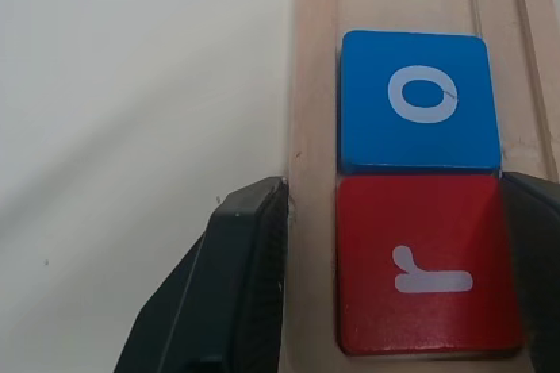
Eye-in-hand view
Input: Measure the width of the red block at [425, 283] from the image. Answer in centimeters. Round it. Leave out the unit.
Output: 3
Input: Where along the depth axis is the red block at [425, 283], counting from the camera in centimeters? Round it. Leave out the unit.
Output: 9
